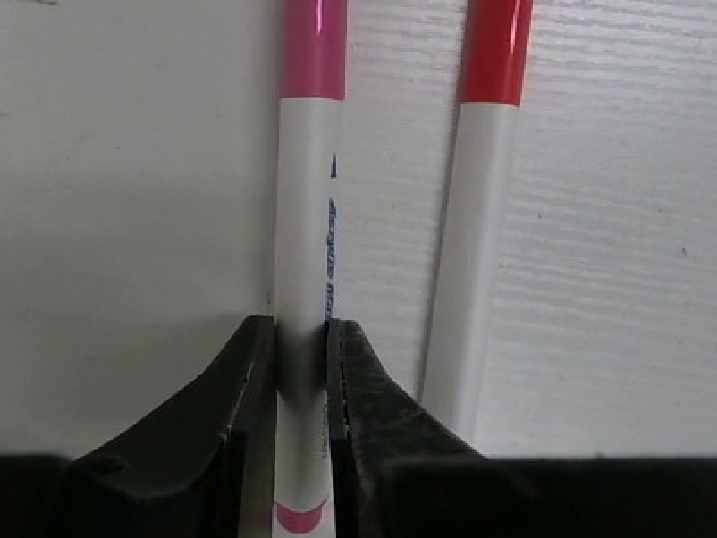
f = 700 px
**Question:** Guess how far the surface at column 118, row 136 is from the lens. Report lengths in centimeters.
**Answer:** ~15.1 cm.

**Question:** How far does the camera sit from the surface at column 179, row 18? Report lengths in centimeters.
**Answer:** ~14.8 cm.

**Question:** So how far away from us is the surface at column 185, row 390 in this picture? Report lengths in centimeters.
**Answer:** ~10.1 cm.

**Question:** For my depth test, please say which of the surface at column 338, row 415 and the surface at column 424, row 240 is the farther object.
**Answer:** The surface at column 424, row 240.

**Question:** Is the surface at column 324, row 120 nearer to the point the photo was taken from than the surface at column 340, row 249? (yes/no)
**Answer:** Yes.

